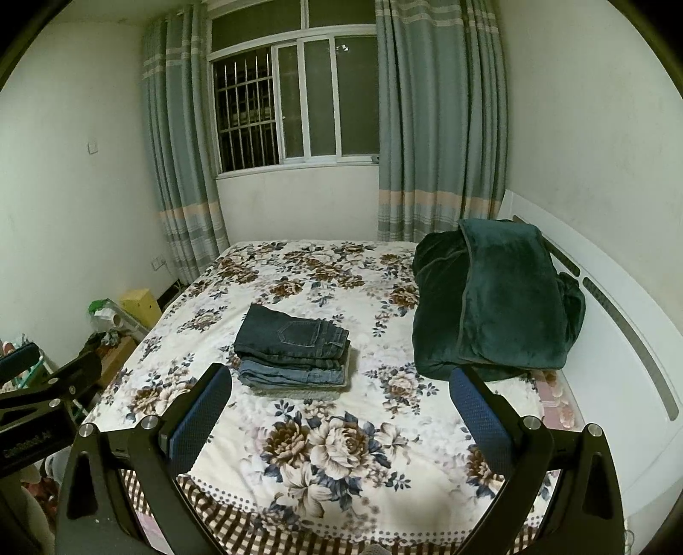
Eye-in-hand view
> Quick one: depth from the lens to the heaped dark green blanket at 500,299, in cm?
72.7 cm
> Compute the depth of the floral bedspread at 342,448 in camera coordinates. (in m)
0.611 m
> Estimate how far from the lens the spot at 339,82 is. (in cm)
139.6 cm
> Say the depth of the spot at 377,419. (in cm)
68.7 cm
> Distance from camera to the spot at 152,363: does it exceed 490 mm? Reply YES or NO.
YES
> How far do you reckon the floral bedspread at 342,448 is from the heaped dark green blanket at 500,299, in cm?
65.7 cm
